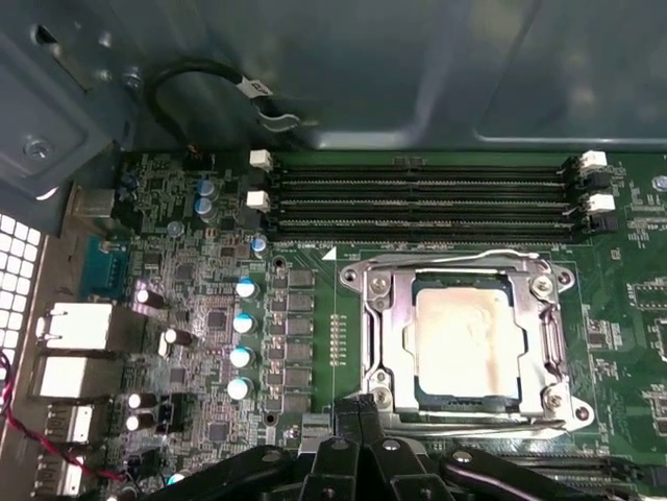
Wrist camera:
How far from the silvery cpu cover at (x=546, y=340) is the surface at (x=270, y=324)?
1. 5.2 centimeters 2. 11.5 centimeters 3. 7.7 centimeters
2. 11.5 centimeters
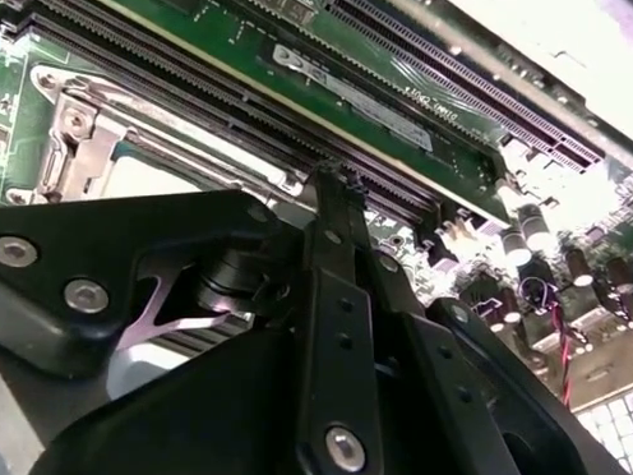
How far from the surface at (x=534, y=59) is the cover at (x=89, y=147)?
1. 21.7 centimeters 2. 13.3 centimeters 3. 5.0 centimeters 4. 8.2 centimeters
2. 13.3 centimeters
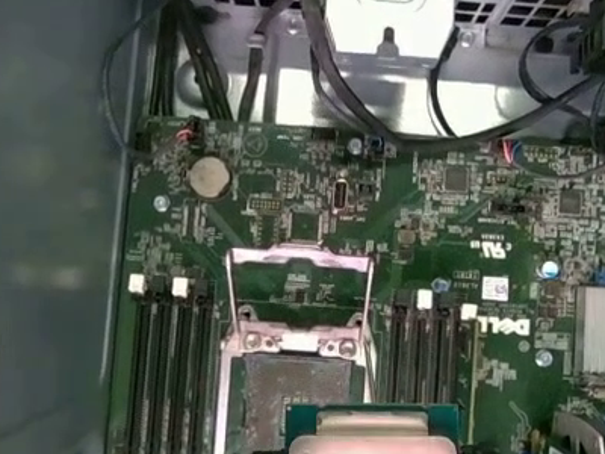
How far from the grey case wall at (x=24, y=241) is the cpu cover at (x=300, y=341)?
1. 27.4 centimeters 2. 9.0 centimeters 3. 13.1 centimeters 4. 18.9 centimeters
3. 13.1 centimeters
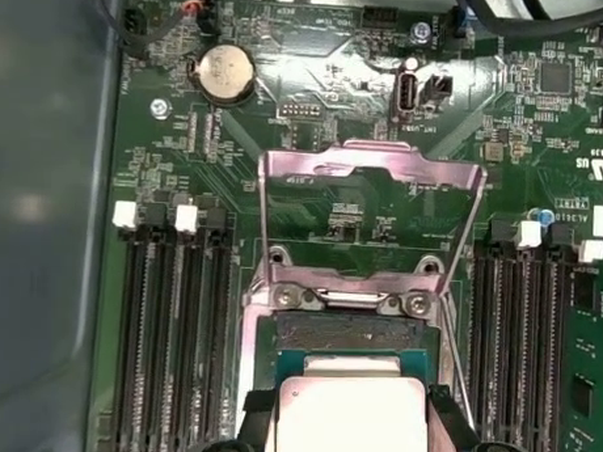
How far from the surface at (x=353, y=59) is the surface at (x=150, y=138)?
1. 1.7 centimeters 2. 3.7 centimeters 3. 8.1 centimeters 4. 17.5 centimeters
3. 8.1 centimeters
